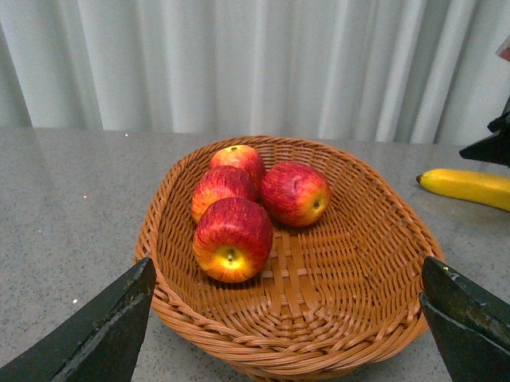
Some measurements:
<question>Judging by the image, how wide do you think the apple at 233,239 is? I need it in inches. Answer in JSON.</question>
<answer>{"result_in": 2.4}</answer>
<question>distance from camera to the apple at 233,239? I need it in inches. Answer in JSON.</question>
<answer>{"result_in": 9.6}</answer>
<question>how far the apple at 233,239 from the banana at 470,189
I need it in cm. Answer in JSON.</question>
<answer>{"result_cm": 36.9}</answer>
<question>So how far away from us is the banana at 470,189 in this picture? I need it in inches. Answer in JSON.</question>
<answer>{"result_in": 17.1}</answer>
